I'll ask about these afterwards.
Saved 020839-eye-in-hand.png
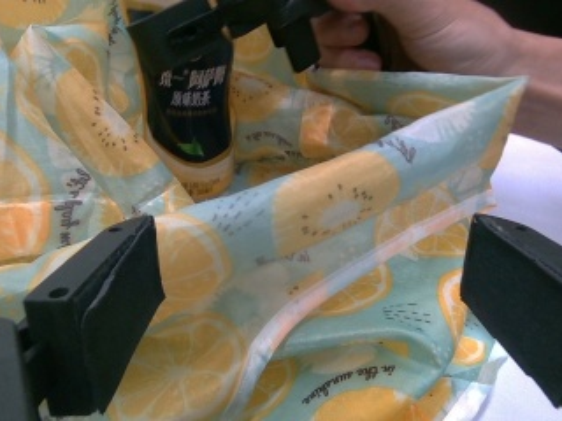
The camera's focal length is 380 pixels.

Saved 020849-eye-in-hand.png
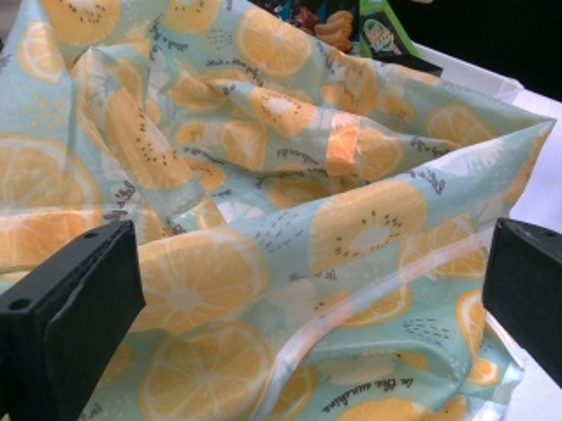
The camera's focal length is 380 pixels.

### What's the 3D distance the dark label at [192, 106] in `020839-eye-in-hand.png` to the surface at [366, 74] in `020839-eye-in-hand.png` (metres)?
0.096

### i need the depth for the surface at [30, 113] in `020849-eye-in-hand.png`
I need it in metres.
0.115

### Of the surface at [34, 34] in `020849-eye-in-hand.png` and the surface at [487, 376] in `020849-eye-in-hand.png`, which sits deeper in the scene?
surface at [487, 376] in `020849-eye-in-hand.png`

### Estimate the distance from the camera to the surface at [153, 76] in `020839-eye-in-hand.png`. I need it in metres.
0.191

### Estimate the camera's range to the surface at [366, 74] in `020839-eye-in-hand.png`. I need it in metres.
0.207

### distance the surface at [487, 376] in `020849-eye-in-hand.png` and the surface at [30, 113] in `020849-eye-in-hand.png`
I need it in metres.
0.224

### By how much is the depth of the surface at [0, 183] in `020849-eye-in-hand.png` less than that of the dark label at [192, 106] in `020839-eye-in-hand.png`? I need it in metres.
0.099

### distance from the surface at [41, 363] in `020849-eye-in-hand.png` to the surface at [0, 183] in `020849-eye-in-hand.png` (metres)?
0.078

